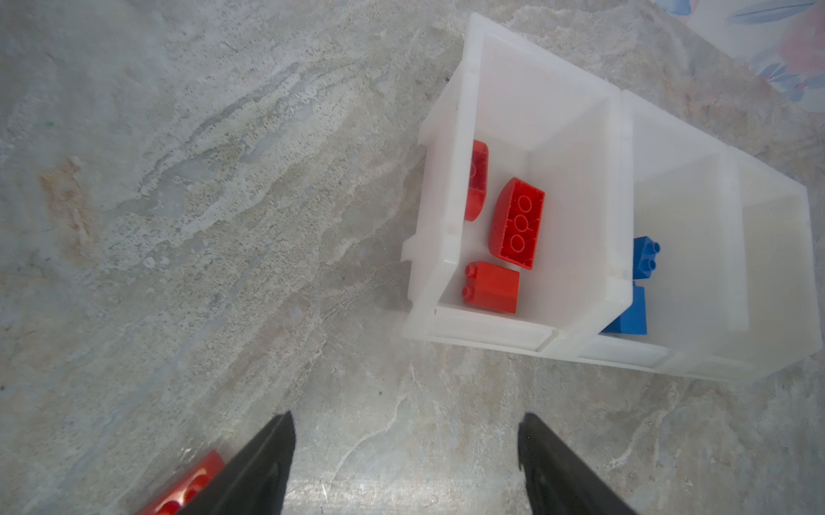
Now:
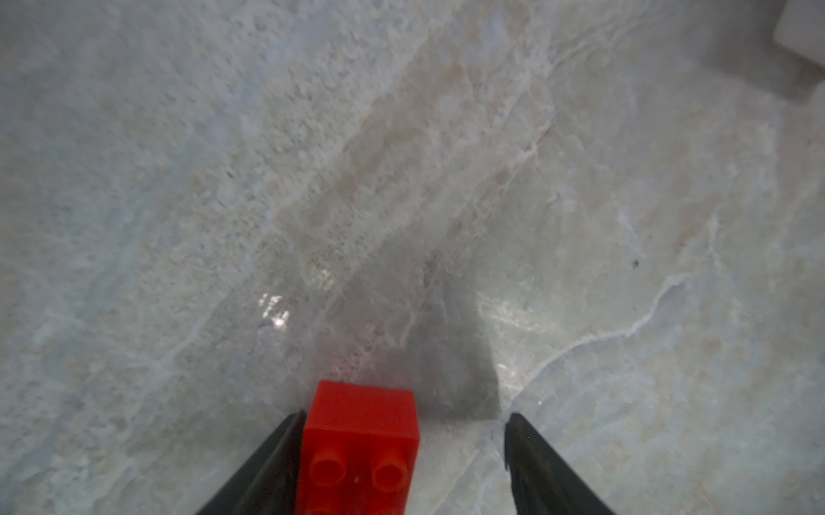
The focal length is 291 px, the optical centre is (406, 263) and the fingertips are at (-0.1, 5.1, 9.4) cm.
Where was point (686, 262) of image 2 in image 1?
[405, 387]
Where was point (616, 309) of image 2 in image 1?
[376, 418]
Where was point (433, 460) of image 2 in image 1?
out of view
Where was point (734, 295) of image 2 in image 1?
[433, 399]
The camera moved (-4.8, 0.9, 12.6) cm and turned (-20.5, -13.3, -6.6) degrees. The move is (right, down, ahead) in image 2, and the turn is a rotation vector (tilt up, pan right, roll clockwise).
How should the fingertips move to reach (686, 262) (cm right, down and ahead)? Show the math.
In image 1: (405, 387)
Lens distortion: small
Corrected for the turn = (405, 387) rotated by (20.5, 13.3, 6.6) degrees = (464, 280)
Shift in x = 464 − 686 = -222 px
Pixels from centre = 464 − 406 = 58 px
Depth = (focal length × move right − pixels from centre × move ahead) / shift = (291 × (-4.8) − 58 × 12.6) / (-222) = (-1396.8 − 730.8) / (-222) = -2127.6 / (-222) = 9.6 cm
Right of the camera = (x − centre x) × depth / focal length = (686 − 406) × 9.6 / 291 = 9.2 cm
Down from the camera = (y − centre y) × depth / focal length = (262 − 263) × 9.6 / 291 = 0.0 cm
From the fingertips = (right, down, depth) − fingertips = (9.2, 0.0, 9.6) − (-0.1, 5.1, 9.4) = (9.3, -5.1, 0.2) cm
Would the fingertips close on that exact spot? no
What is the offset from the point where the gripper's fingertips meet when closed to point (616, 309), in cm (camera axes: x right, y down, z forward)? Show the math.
In image 1: (376, 418)
Lens distortion: small
Corrected for the turn = (376, 418) rotated by (20.5, 13.3, 6.6) degrees = (434, 301)
Shift in x = 434 − 616 = -182 px
Pixels from centre = 434 − 406 = 28 px
Depth = (focal length × move right − pixels from centre × move ahead) / shift = (291 × (-4.8) − 28 × 12.6) / (-182) = (-1396.8 − 352.8) / (-182) = -1749.6 / (-182) = 9.6 cm
Right of the camera = (x − centre x) × depth / focal length = (616 − 406) × 9.6 / 291 = 6.9 cm
Down from the camera = (y − centre y) × depth / focal length = (309 − 263) × 9.6 / 291 = 1.5 cm
From the fingertips = (right, down, depth) − fingertips = (6.9, 1.5, 9.6) − (-0.1, 5.1, 9.4) = (7.0, -3.6, 0.2) cm
Would the fingertips close on that exact spot? no
